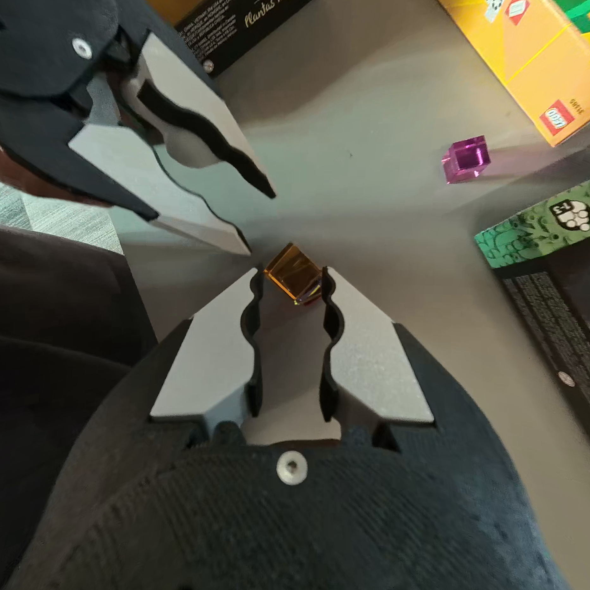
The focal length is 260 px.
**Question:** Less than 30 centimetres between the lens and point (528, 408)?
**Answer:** Yes

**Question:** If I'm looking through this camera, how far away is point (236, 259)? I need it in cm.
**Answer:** Its depth is about 26.3 centimetres.

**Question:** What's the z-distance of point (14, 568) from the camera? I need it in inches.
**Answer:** Depth: 5.4 inches.

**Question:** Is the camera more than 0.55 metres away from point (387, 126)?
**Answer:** No

